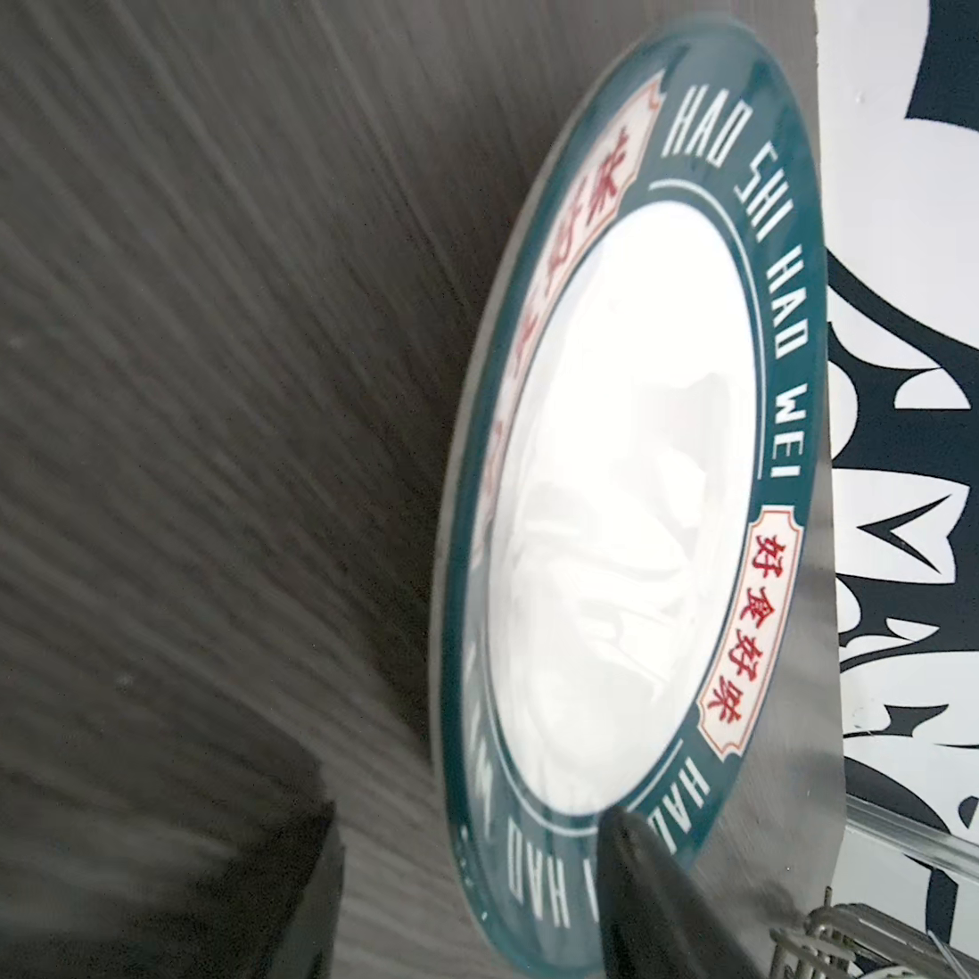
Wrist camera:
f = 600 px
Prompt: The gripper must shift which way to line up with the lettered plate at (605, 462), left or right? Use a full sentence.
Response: For alignment with the lettered plate at (605, 462), the direction of travel is right.

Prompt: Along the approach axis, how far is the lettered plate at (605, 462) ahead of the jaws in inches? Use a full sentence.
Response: In the gripper's forward direction, the gap from the tips to the lettered plate at (605, 462) measures 2.6in.

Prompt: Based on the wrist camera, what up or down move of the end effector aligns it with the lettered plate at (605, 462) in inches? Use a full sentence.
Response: In the tool frame, the lettered plate at (605, 462)'s up/down displacement from the approach line is 1.4in up.

